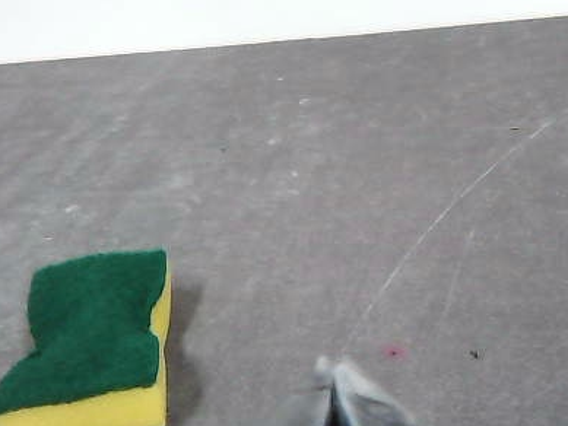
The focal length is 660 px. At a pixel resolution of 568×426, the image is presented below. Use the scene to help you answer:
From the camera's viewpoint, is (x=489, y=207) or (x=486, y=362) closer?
(x=486, y=362)

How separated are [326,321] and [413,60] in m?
0.402

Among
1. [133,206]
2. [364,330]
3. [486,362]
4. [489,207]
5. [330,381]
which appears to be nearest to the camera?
[330,381]

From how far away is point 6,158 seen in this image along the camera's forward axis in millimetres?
572

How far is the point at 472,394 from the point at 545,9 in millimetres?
568

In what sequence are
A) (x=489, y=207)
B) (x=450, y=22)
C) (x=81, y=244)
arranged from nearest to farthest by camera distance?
(x=489, y=207), (x=81, y=244), (x=450, y=22)

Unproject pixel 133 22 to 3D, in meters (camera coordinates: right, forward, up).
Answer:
(-0.170, 0.783, 0.216)

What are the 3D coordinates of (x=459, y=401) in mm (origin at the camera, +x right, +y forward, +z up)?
(74, 271, -80)

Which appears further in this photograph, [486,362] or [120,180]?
[120,180]

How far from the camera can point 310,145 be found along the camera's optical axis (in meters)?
0.515

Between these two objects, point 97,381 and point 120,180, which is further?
point 120,180

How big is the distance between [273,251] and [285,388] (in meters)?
0.113

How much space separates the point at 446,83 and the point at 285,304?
32.7 cm

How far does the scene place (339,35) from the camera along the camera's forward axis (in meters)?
0.760

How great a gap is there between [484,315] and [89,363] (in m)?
0.183

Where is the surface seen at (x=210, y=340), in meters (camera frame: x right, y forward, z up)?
(-0.037, 0.330, -0.064)

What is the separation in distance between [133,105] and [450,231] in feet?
1.219

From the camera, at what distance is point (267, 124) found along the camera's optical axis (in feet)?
1.843

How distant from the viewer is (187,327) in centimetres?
34.3

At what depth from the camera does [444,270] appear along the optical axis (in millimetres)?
351

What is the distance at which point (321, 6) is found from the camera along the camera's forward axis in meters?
0.744

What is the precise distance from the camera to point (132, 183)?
500mm

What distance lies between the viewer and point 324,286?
1.166 ft
